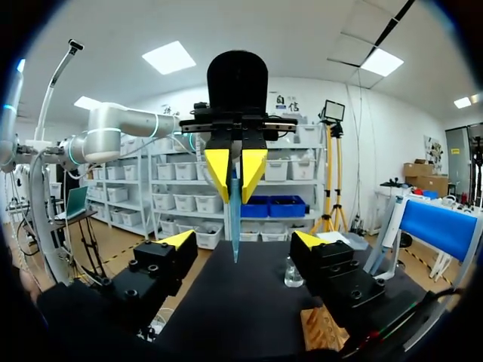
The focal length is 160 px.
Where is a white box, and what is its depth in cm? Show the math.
Location: (185, 170)
Opposite edges: (184, 162), (186, 180)
Apparent span = √((186 − 184)² + (180 − 162)²) = 18 px
Physical span ≈ 23.8 cm
Distance = focal length × physical span / apparent span = 160 × 23.8 / 18 = 211.6 cm
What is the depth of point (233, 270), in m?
0.475
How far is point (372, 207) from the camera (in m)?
2.086
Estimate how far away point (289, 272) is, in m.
0.370
